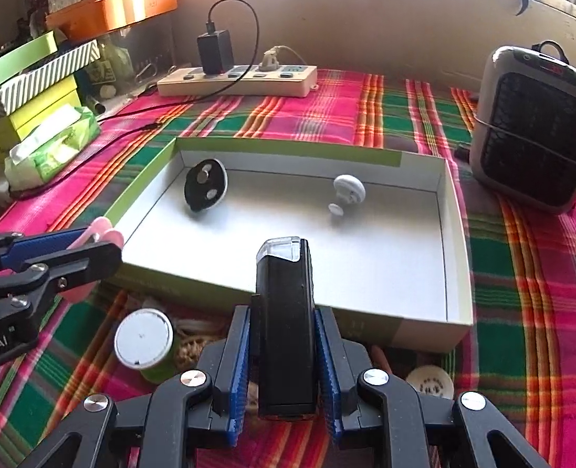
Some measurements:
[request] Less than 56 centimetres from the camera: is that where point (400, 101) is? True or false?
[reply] True.
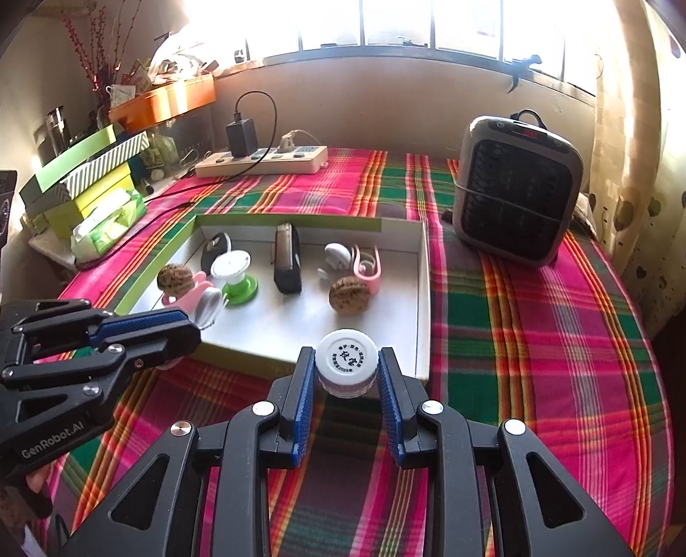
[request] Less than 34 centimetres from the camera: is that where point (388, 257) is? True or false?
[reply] True.
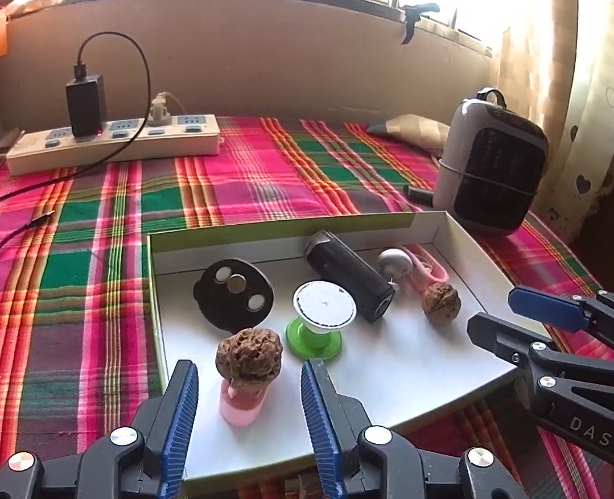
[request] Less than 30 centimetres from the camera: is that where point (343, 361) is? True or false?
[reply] True.
